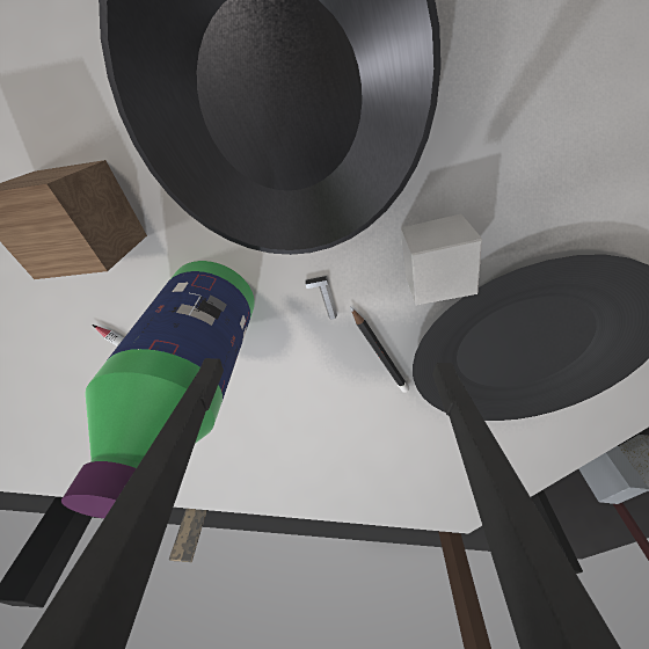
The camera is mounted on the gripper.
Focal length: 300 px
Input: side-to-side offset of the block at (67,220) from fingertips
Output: Roughly 0.134 meters left for the block at (67,220).
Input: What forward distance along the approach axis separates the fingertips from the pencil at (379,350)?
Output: Something like 0.089 meters.
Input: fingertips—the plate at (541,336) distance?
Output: Estimated at 0.210 meters.
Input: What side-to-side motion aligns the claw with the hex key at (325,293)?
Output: About 0.003 meters left.
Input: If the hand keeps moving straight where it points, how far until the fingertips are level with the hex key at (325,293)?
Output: 0.089 meters or so.
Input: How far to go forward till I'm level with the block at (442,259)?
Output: Still 0.054 meters.
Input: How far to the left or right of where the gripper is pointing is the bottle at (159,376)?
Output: 0.080 meters left.
